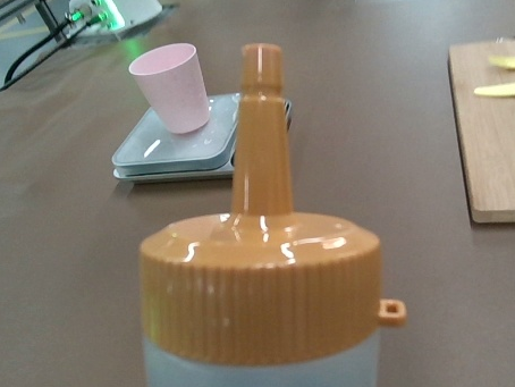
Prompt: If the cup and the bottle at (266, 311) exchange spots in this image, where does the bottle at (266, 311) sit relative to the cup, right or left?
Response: left

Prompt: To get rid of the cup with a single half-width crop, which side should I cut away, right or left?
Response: left

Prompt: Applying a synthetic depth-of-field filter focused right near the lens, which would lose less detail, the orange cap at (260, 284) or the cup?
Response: the orange cap

